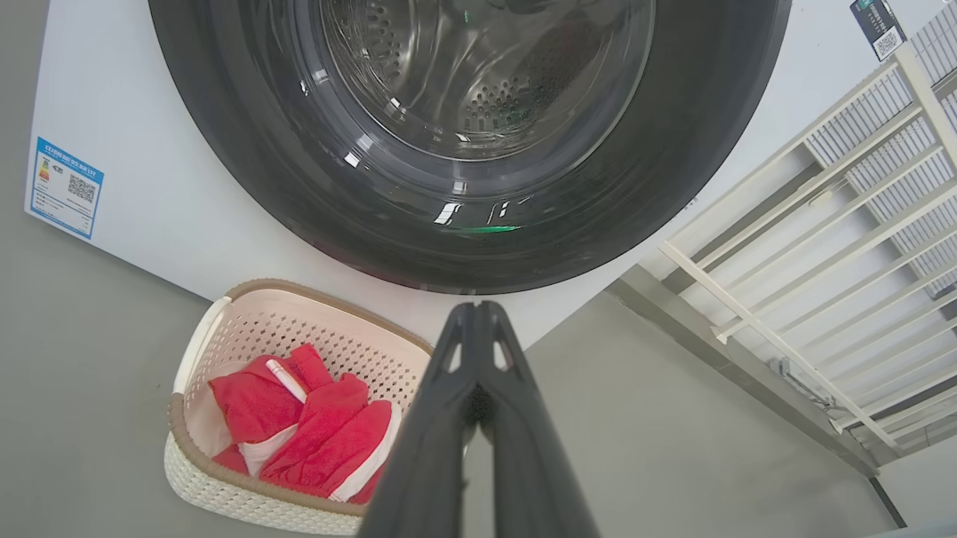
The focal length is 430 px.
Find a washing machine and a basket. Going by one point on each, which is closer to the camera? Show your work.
Washing machine: at (410, 122), depth ≈ 43.8 cm
Basket: at (272, 314), depth ≈ 49.0 cm
Depths: 43.8 < 49.0
Answer: washing machine
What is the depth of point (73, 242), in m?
0.494
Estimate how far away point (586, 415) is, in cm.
91.6
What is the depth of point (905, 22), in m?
0.346
